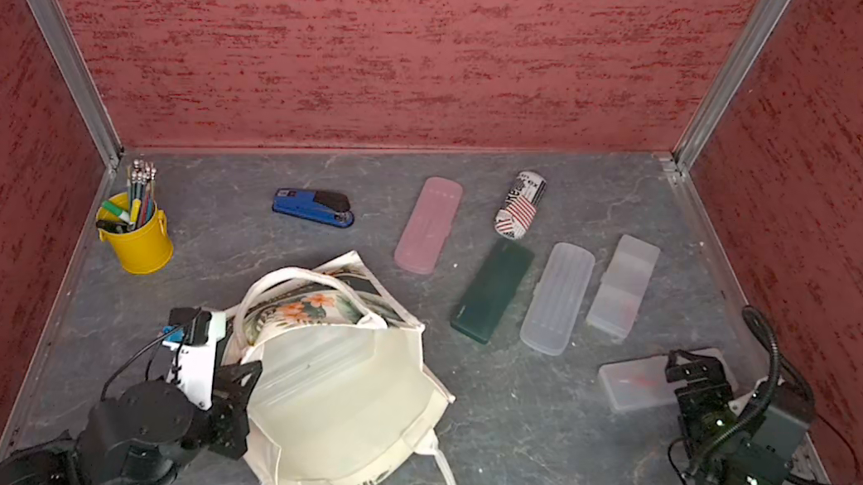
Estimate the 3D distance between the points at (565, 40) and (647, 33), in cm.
14.2
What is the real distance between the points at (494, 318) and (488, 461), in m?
0.230
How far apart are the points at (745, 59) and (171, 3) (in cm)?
100.2
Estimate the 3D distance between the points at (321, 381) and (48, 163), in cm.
61.4
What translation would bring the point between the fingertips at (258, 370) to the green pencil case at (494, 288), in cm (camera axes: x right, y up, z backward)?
33.7, 4.3, -36.6
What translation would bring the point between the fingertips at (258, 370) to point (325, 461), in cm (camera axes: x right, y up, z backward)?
6.6, -14.6, -10.6
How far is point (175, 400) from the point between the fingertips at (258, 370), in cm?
19.3
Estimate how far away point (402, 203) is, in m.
1.152
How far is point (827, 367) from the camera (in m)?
0.890
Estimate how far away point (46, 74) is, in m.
1.034
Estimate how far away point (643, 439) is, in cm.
87.2
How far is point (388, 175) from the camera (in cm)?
120.1
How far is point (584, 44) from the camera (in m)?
1.058
